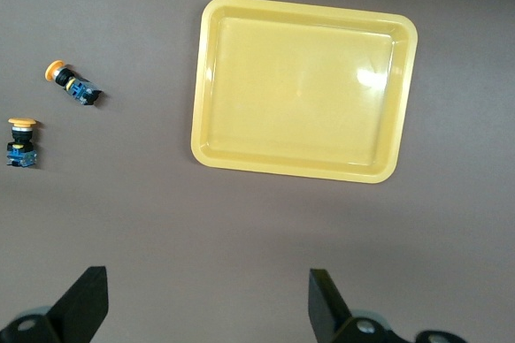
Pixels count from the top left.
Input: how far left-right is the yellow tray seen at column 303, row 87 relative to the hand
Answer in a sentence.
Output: The lateral move that lines the hand up with the yellow tray seen at column 303, row 87 is 5 inches right.
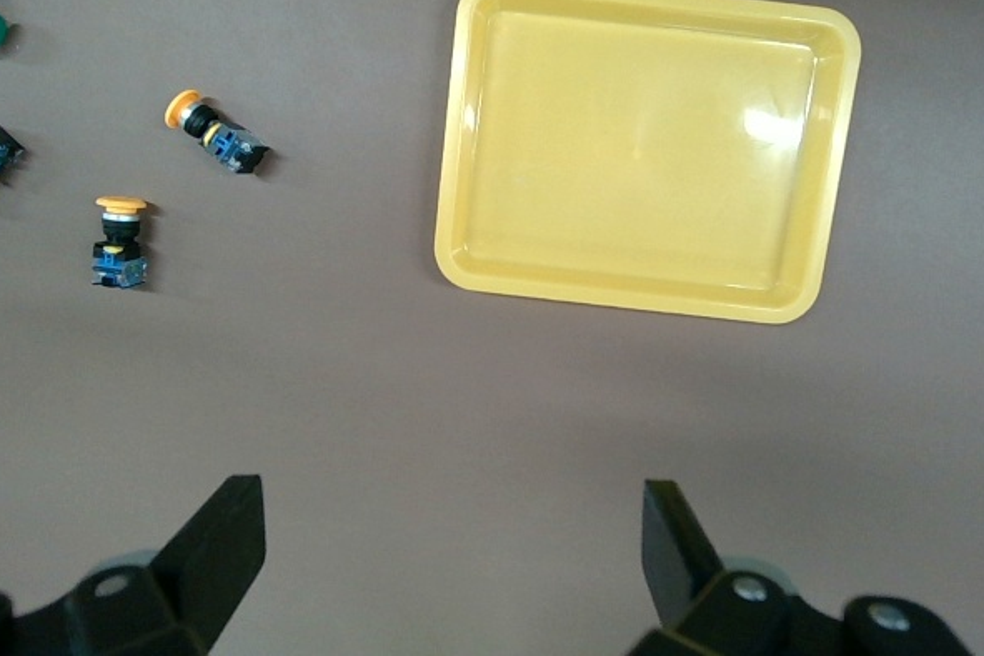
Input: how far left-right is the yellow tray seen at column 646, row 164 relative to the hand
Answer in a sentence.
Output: The lateral move that lines the hand up with the yellow tray seen at column 646, row 164 is 6 inches right.
